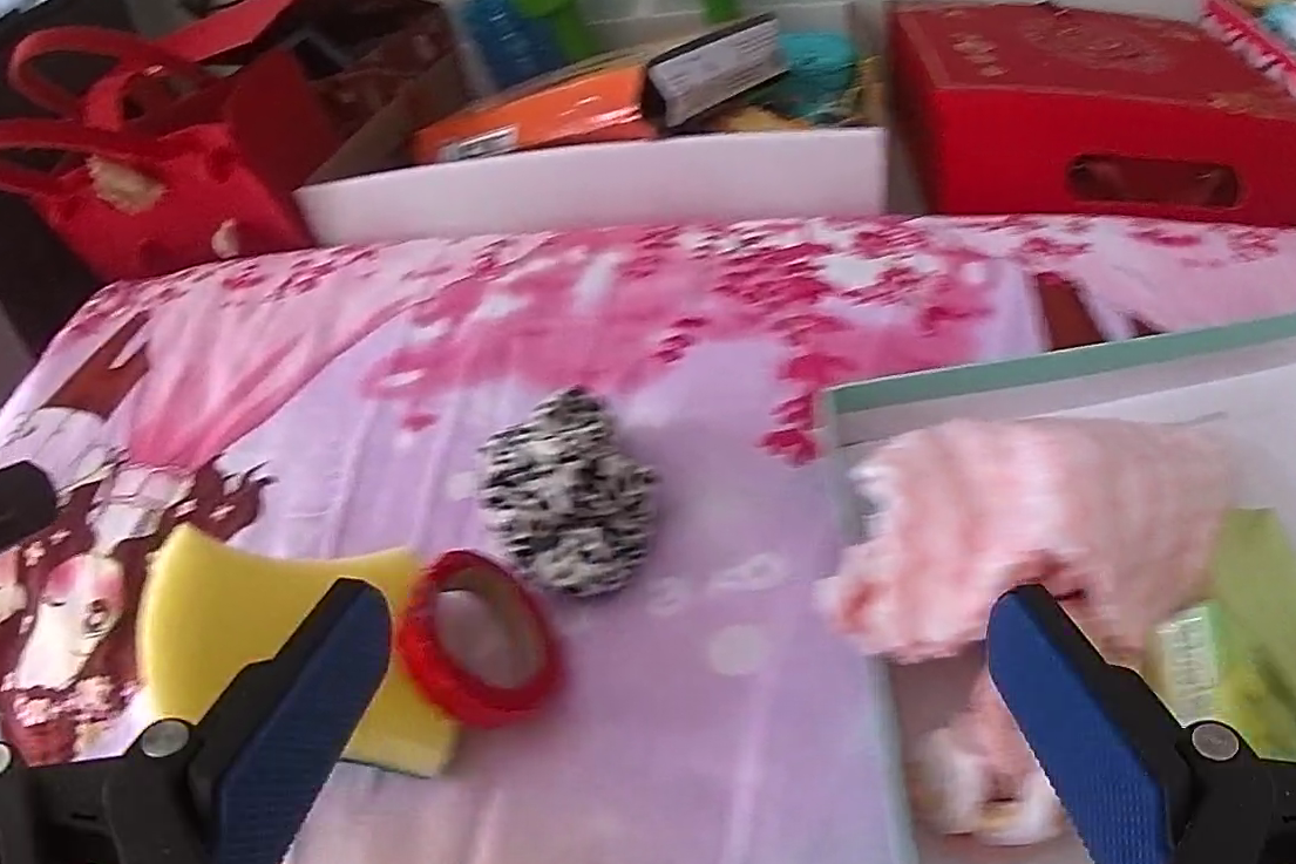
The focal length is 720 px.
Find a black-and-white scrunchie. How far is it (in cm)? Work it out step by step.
Pixel: (571, 491)
Endpoints: (517, 424), (628, 584)
Size in the image = sqrt((628 - 517)**2 + (584 - 424)**2) = 195 px
Actual size ~ 6.7 cm
Distance from the camera = focal length * actual size / size in the image = 720 * 6.7 / 195 = 24.7 cm
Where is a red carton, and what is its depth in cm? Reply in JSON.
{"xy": [1092, 110], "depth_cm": 39.6}
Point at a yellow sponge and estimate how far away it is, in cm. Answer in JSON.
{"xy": [259, 603], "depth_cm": 17.8}
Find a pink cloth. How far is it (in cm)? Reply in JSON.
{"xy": [1035, 508], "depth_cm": 15.6}
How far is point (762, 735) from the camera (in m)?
0.194
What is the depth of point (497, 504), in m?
0.247
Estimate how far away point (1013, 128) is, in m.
0.411
